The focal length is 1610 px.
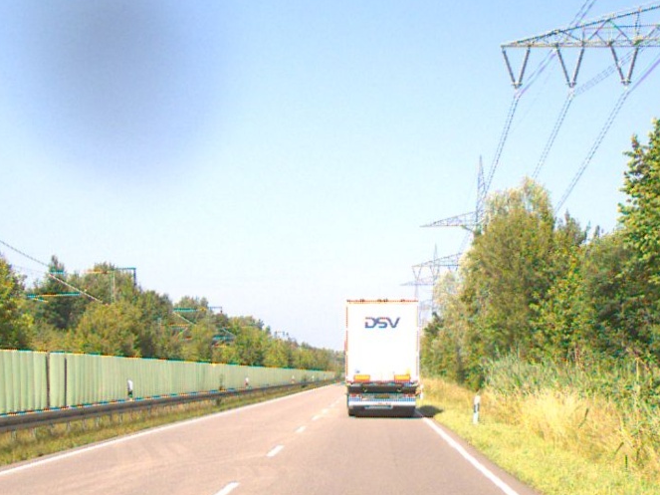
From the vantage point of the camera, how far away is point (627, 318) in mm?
46862

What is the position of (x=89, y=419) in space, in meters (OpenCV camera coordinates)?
(-6.31, 4.30, 42.23)

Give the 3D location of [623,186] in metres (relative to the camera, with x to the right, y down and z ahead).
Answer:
(6.06, -1.19, 33.03)

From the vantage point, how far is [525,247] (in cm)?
7046

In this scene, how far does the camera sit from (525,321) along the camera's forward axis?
71.6m

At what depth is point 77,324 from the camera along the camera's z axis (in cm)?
6470

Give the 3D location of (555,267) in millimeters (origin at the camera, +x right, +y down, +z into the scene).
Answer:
(9649, 817, 68358)

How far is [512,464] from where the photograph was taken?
86.2 feet

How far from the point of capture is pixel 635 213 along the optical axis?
31.9 m

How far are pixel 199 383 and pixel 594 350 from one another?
24289 millimetres

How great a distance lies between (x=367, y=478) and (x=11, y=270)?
76.7 ft

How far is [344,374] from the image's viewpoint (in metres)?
54.6

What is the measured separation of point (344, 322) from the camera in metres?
54.7

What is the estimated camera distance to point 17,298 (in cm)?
4475
